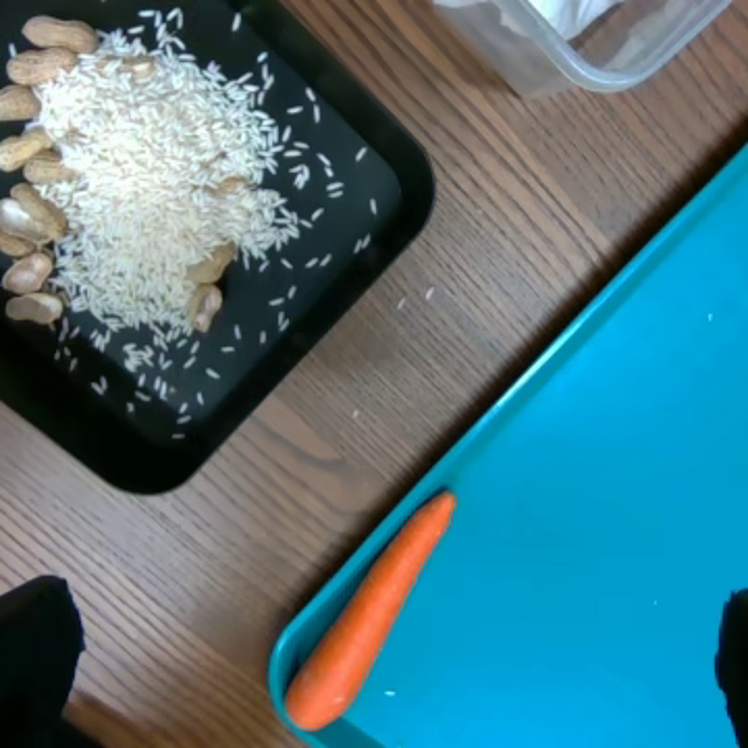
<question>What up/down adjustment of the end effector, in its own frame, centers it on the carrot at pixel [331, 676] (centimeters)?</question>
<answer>Down: 19.9cm</answer>
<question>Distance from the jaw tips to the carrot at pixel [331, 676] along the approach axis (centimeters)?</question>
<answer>About 15.5cm</answer>
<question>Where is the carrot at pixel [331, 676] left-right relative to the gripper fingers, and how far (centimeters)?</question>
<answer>Left: 3.3cm</answer>
